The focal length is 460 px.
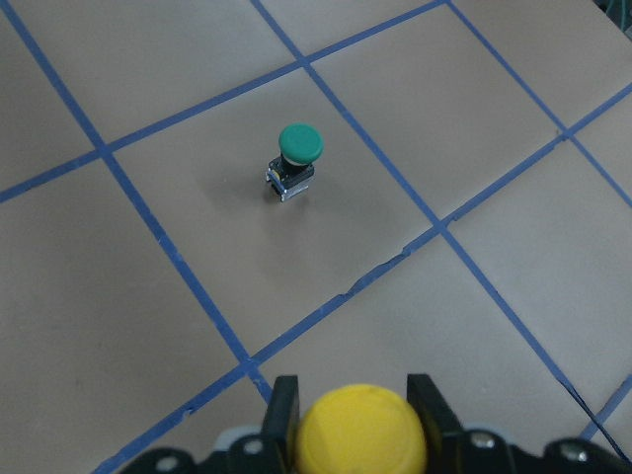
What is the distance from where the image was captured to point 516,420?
0.424 metres

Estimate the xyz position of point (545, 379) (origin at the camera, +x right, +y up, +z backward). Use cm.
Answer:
(22.1, -13.9, -44.5)

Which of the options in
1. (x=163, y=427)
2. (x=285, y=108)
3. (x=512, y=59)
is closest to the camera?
(x=163, y=427)

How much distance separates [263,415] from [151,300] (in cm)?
13.4

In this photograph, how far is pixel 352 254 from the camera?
447 millimetres

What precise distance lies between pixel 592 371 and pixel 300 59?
45.2 centimetres

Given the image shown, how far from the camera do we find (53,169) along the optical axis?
41.2 cm

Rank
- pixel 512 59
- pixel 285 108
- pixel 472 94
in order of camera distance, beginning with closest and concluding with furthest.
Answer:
1. pixel 285 108
2. pixel 472 94
3. pixel 512 59

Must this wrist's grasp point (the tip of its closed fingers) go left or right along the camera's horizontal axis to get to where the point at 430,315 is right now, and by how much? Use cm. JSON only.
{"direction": "right", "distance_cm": 9.6}

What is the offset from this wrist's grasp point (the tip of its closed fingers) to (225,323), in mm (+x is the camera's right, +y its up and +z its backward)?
(-92, -17, -237)

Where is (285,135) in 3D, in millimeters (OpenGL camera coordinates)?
(-27, 85, -387)

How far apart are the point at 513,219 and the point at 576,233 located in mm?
79

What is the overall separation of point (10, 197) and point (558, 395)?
53.4cm

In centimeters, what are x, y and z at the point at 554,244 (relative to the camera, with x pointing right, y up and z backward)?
(26.1, -0.8, -50.6)

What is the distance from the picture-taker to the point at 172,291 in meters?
0.397

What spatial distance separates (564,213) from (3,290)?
1.844 feet

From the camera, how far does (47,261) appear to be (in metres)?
0.383

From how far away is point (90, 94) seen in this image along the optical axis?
1.466 feet

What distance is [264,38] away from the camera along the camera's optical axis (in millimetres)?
519

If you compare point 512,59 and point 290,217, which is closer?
point 290,217

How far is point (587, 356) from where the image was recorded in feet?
1.524

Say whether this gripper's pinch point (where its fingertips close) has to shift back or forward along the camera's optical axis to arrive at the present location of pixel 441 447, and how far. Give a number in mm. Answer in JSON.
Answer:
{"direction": "back", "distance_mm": 41}

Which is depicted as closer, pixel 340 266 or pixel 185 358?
pixel 185 358

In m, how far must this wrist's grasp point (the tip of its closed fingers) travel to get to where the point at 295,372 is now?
0.244

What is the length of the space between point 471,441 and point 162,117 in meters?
0.429

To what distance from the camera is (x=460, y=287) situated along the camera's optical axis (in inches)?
18.15

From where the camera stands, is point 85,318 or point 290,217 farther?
point 290,217
